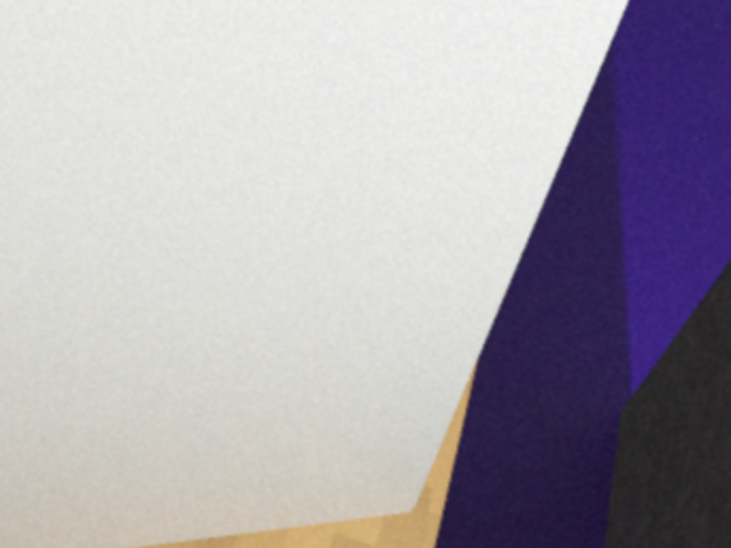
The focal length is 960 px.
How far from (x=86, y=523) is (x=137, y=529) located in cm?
4.3

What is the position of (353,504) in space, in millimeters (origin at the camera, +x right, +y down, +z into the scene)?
(-11, 173, 735)

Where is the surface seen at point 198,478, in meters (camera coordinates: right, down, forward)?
(-0.113, 0.139, 0.642)

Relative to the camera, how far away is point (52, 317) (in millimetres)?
451

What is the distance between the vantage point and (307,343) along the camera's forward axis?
524mm

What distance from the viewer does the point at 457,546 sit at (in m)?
1.580

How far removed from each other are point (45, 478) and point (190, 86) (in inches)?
13.68

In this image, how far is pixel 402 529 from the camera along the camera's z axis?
2.500 ft

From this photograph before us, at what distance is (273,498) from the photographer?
695mm

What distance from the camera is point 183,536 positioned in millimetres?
723

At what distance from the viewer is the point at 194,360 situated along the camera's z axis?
0.513 metres

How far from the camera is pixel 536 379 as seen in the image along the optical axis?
5.831 feet

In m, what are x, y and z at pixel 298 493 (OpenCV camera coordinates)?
(-0.049, 0.158, 0.697)

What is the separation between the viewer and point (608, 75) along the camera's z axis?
2.261m
